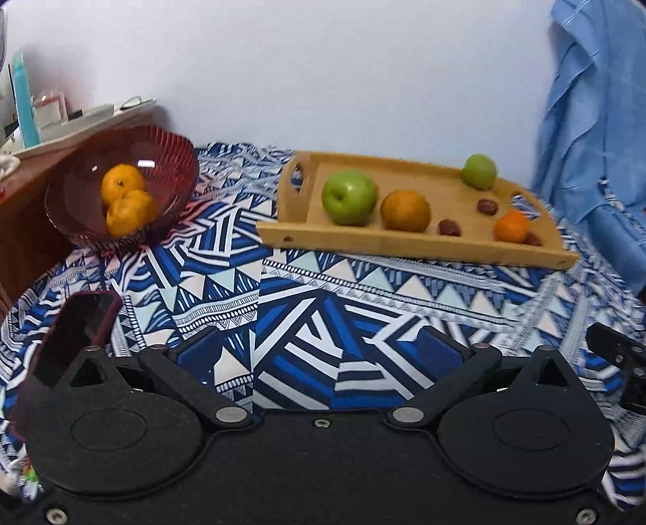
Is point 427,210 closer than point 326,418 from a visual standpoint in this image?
No

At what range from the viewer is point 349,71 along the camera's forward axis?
0.541 m

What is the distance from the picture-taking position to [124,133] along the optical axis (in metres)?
0.349

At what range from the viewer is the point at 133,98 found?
520 mm

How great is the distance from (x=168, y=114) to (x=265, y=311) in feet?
2.002

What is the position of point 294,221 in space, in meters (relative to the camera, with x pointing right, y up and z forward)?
(-0.027, 0.033, 0.303)

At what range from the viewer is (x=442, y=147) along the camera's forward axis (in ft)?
2.053

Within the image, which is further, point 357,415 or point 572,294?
point 572,294

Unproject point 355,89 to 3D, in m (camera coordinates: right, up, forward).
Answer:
(0.070, 0.346, 0.564)

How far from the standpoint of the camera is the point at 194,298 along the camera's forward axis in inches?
9.41

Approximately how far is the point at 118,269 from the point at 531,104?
867mm

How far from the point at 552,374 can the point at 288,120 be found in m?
0.649

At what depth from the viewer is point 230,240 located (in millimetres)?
310

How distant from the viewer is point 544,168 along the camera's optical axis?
600mm

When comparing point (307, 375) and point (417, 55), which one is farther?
point (417, 55)

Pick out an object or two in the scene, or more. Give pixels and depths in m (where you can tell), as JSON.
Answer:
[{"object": "big green apple", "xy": [349, 197], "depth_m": 0.286}, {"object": "wooden side table", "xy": [24, 202]}, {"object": "smaller green apple", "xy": [479, 171], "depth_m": 0.422}, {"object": "wooden tray", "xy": [404, 250], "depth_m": 0.282}, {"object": "red ribbed bowl", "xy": [174, 178], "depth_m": 0.364}]

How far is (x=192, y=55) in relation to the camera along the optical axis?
20.11 inches

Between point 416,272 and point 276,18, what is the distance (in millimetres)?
566
